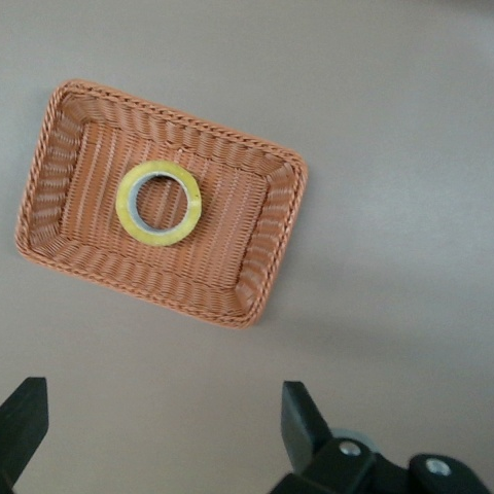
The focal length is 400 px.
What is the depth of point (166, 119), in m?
0.508
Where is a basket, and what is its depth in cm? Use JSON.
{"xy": [213, 277], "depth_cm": 58.6}
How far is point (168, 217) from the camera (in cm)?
57.8
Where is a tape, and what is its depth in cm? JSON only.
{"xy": [144, 172], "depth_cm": 51.9}
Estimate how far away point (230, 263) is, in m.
0.582
